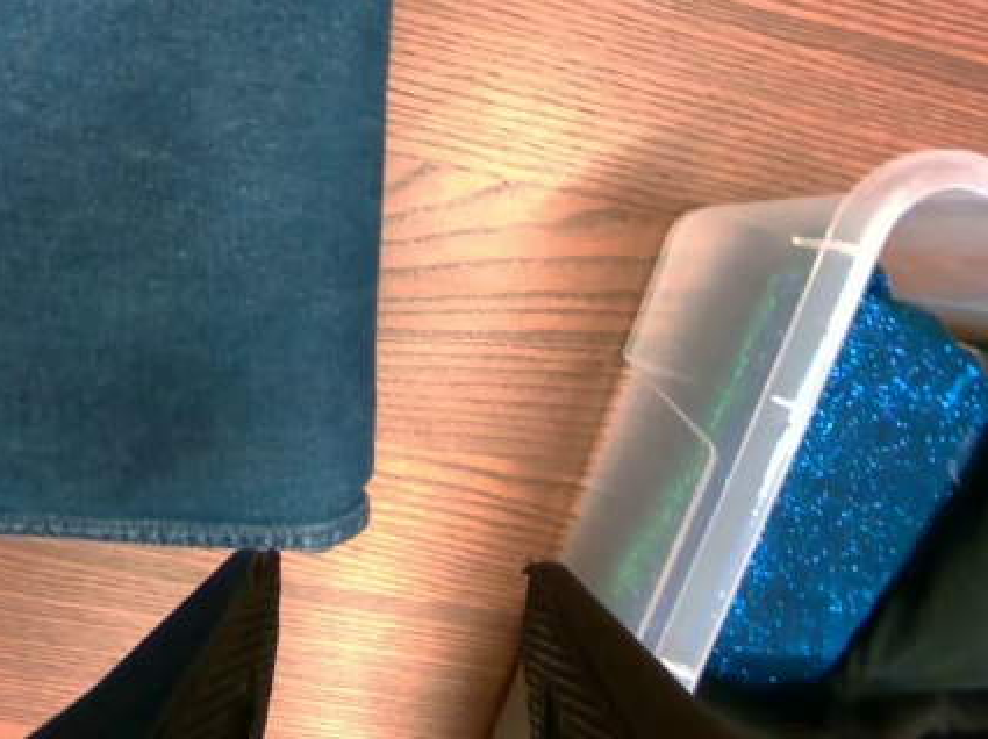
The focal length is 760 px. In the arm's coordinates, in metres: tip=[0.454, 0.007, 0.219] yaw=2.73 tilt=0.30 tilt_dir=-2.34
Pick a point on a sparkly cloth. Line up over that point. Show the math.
Sparkly cloth: pixel (910, 400)
Spot straight below the gripper: (342, 328)
Gap right in the picture ≈ 0.211 m
Gap up in the picture ≈ -0.027 m
Picture right, in the arm's axes = (cos(yaw), sin(yaw)) = (cos(2.73), sin(2.73)) = (-0.916, 0.400)
Picture up, in the arm's axes = (-sin(yaw), cos(yaw)) = (-0.400, -0.916)
Move = gap right × picture right + gap up × picture up = 0.211 × (-0.916, 0.400) + (-0.027) × (-0.400, -0.916) = (-0.182, 0.109) m
Goal = tip + move = (0.454, 0.007) + (-0.182, 0.109) = (0.272, 0.116) m
Length of the move = √((-0.182)² + 0.109²) = 0.212 m
Lined up already (within 0.02 m)? 0.212 ≥ 0.02, so no
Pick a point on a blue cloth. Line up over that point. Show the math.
Blue cloth: pixel (26, 108)
Spot straight below the gripper: (342, 328)
Gap right in the picture ≈ -0.100 m
Gap up in the picture ≈ 0.073 m
Picture right, in the arm's axes = (cos(yaw), sin(yaw)) = (cos(2.73), sin(2.73)) = (-0.916, 0.400)
Picture up, in the arm's axes = (-sin(yaw), cos(yaw)) = (-0.400, -0.916)
Move = gap right × picture right + gap up × picture up = -0.100 × (-0.916, 0.400) + 0.073 × (-0.400, -0.916) = (0.062, -0.107) m
Goal = tip + move = (0.454, 0.007) + (0.062, -0.107) = (0.516, -0.100) m
Length of the move = √(0.062² + (-0.107)²) = 0.124 m
Lined up already (within 0.02 m)? 0.124 ≥ 0.02, so no
